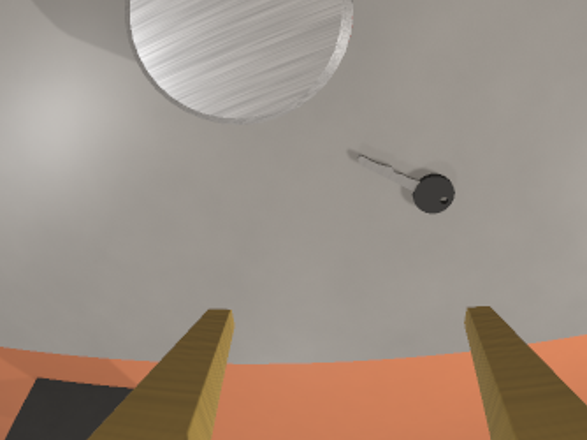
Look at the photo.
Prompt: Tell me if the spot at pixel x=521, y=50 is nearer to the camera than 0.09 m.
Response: no

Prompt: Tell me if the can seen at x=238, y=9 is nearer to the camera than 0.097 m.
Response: no

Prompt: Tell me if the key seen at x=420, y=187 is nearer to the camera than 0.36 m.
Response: yes

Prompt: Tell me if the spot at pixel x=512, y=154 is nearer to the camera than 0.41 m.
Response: yes

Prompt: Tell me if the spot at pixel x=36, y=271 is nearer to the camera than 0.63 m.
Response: yes

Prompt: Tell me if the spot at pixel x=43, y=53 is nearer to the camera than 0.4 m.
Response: yes

